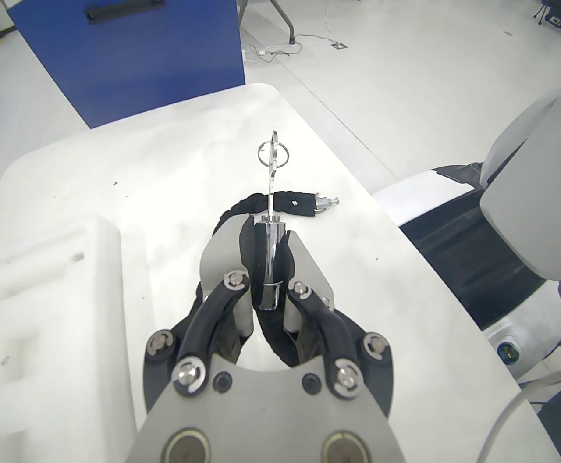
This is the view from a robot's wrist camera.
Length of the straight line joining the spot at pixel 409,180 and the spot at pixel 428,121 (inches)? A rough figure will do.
roughly 47in
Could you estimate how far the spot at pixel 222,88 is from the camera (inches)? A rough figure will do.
roughly 20in
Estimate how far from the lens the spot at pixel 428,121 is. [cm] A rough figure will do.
roughly 141cm
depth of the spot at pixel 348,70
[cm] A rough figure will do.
roughly 174cm
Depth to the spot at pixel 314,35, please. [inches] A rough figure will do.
roughly 83in
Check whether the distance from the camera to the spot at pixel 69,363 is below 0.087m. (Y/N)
N
